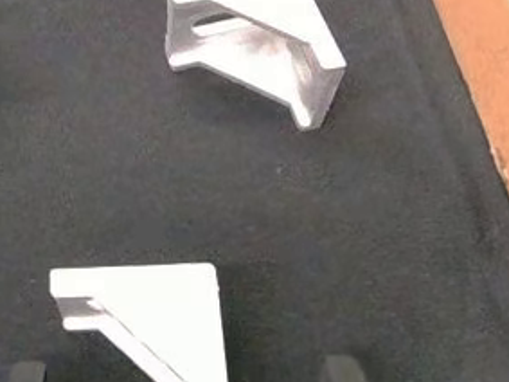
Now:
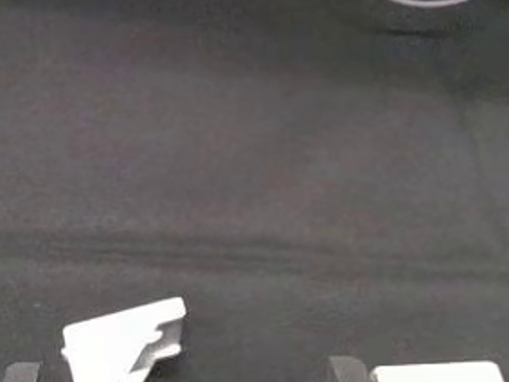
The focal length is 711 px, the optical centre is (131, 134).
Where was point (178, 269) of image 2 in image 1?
out of view
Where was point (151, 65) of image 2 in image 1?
out of view
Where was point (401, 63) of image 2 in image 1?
out of view
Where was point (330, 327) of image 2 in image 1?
out of view
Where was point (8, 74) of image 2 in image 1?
out of view
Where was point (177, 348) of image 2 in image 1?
out of view
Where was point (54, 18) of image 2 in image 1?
out of view
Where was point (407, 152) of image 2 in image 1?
out of view
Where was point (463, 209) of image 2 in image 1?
out of view
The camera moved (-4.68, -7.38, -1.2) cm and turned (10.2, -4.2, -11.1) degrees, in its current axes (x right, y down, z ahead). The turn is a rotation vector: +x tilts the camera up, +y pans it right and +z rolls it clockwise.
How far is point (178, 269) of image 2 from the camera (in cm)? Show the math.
Same point in image 1: out of view, so can't triangulate
Depth by eye ≈ 27.6 cm
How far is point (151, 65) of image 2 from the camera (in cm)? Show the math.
Same point in image 1: out of view, so can't triangulate
Depth by eye ≈ 34.0 cm
